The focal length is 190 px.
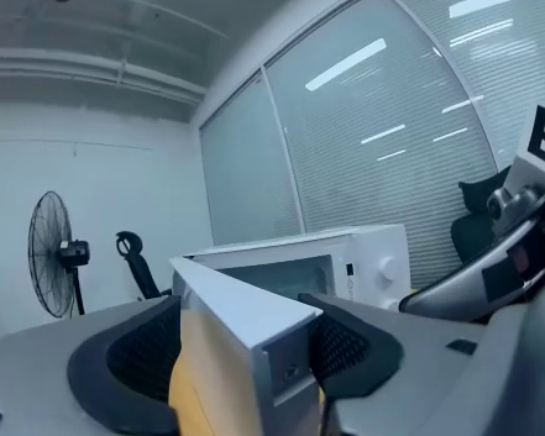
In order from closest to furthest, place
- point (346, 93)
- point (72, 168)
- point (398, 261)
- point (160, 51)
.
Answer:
point (398, 261)
point (346, 93)
point (72, 168)
point (160, 51)

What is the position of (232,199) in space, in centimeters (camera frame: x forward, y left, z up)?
(162.4, 34.9, 16.5)

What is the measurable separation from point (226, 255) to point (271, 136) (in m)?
1.171

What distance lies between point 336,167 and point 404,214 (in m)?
0.438

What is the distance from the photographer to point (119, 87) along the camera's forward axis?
123.3 cm

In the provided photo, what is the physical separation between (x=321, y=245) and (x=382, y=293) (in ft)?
0.453

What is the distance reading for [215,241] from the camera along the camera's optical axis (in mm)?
1834

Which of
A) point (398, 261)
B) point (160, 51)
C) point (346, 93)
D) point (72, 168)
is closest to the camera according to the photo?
point (398, 261)

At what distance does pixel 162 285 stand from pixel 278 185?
142.8 cm

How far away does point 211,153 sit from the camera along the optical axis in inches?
71.34

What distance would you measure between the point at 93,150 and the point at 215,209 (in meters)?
1.414

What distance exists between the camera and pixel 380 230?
1.035ft

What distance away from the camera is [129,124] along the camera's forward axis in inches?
61.15

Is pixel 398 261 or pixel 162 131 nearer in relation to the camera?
pixel 398 261

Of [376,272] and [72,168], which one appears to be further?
[72,168]

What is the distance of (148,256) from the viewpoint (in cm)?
152.2

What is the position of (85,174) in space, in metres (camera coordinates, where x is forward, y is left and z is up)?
(1.192, 1.716, 0.380)

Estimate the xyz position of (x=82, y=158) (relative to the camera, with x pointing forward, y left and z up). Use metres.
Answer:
(1.170, 1.785, 0.544)

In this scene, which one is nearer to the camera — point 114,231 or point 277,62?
point 277,62

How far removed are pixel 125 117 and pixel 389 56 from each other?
8.028ft

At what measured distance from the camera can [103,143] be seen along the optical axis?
1.333m

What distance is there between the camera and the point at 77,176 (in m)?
1.129

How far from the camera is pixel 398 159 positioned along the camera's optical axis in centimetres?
83.1
